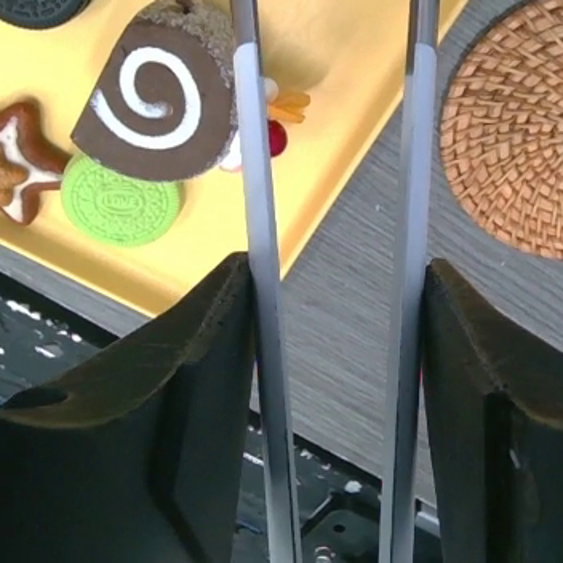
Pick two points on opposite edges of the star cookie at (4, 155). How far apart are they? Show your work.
Actual size ≈ 4.1 cm
Edges: (2, 111), (7, 215)
Size in the image = √((7 - 2)² + (215 - 111)²) = 104 px
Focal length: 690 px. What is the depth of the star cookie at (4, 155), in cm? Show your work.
Depth = focal length × actual size / size in the image = 690 × 4.1 / 104 = 27.2 cm
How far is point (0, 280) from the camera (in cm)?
30.5
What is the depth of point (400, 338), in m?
0.130
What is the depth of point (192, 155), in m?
0.227
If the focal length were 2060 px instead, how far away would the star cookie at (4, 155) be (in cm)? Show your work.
Depth = focal length × actual size / size in the image = 2060 × 4.1 / 104 = 81.2 cm
